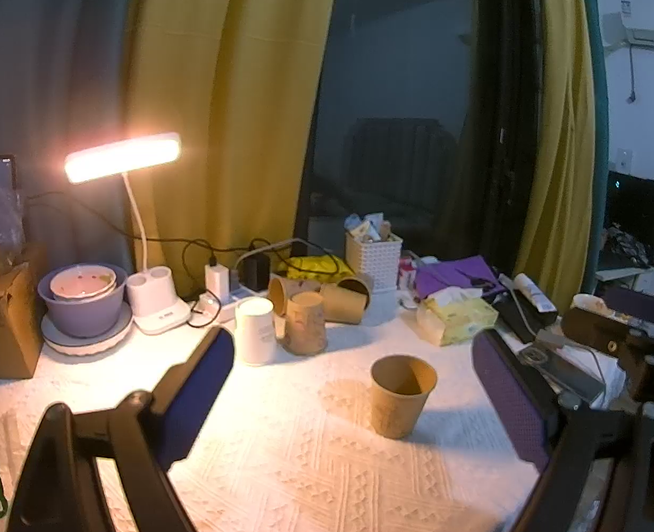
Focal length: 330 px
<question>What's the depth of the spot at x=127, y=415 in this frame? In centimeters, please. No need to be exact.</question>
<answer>about 7 cm</answer>
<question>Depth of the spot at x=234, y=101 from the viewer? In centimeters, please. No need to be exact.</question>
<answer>about 48 cm</answer>
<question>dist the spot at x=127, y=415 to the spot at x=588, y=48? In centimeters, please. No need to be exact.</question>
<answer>about 152 cm</answer>
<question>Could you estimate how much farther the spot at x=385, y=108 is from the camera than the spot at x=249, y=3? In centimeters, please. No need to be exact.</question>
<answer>about 47 cm</answer>
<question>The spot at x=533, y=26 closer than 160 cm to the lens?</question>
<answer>yes</answer>
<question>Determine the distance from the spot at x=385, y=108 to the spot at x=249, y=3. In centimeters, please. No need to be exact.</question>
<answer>about 56 cm</answer>
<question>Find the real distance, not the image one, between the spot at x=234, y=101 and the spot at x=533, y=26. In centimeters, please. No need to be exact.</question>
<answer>about 120 cm</answer>
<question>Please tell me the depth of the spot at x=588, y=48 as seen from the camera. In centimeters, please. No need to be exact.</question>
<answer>about 73 cm</answer>
